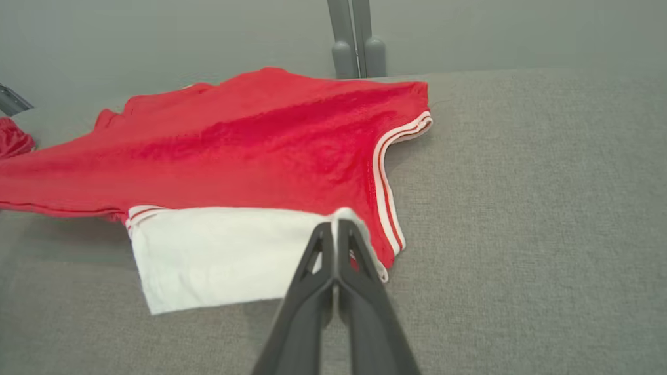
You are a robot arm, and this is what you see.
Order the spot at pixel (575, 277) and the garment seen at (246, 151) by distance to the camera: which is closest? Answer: The spot at pixel (575, 277).
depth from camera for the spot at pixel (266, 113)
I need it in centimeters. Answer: 32.1 cm.
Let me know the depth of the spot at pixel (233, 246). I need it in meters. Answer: 0.174 m.
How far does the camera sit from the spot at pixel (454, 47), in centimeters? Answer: 64.0 cm.
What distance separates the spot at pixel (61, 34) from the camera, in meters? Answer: 0.706 m.
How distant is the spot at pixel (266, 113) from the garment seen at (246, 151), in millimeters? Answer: 42 mm.
